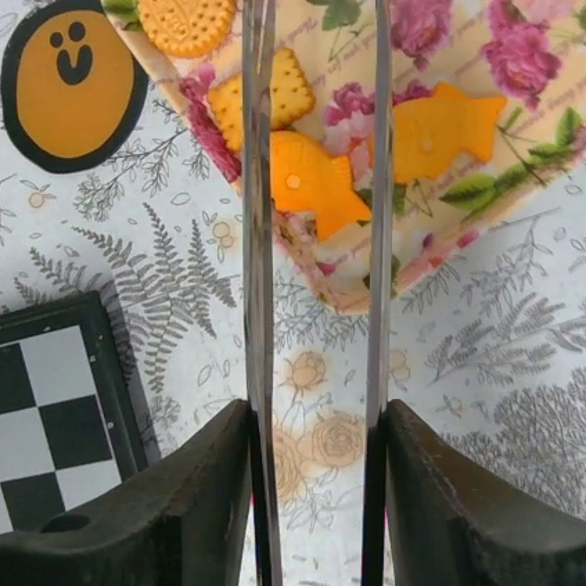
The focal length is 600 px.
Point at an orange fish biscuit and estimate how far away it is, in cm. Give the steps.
Position in the image: (308, 178)
Opposite edges: (290, 131), (333, 234)
Apparent span = √((333 − 290)² + (234 − 131)²) = 112 px
Actual span ≈ 5.1 cm
Distance from the camera = focal length × actual span ÷ apparent span = 600 × 5.1 ÷ 112 = 27.3 cm
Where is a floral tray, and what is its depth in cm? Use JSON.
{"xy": [558, 83], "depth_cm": 26.4}
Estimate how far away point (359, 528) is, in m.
0.312
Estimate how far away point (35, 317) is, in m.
0.306
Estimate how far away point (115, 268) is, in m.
0.318
